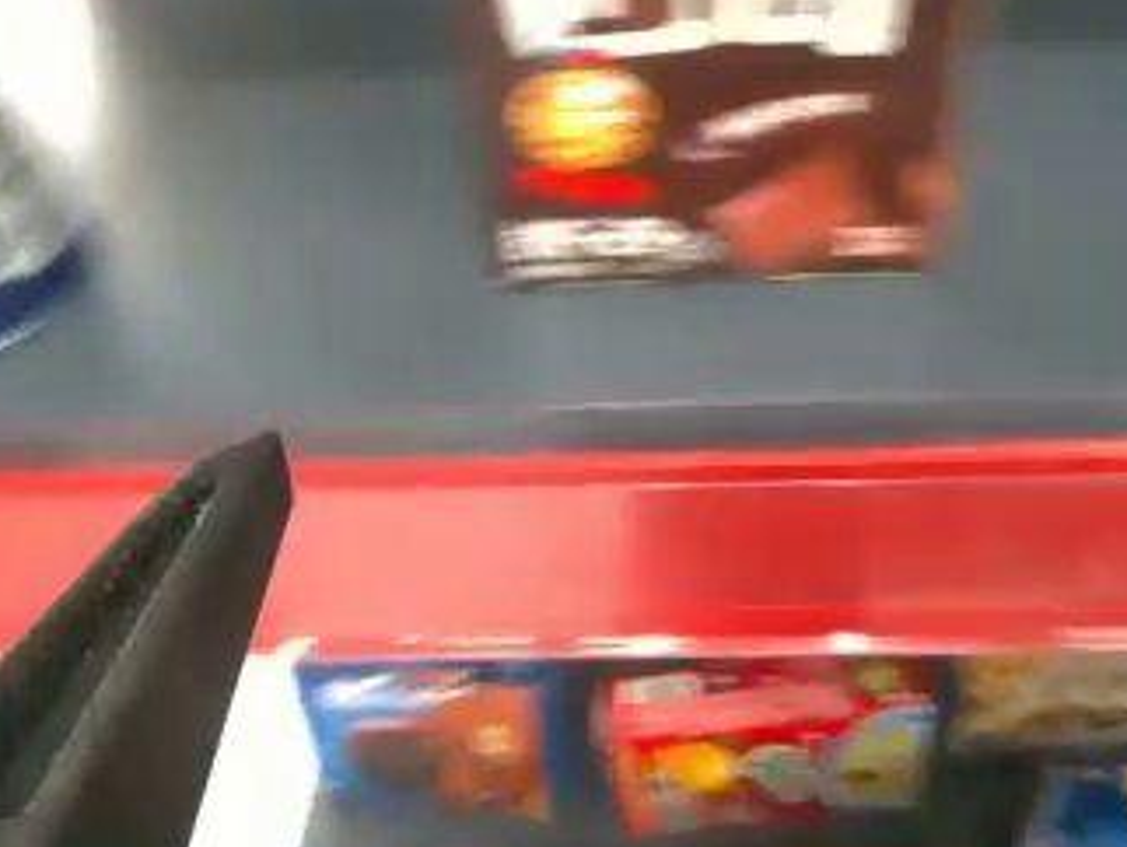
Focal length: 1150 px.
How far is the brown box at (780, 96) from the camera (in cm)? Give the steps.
Real span ≈ 8.4 cm
Edge pixels: (477, 96), (946, 96)
Apparent span = 946 - 477 = 469 px
Depth = focal length * real span / apparent span = 1150 * 8.4 / 469 = 20.6 cm
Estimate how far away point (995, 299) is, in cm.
22.6
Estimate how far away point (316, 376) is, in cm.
22.6
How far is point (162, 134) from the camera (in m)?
0.292
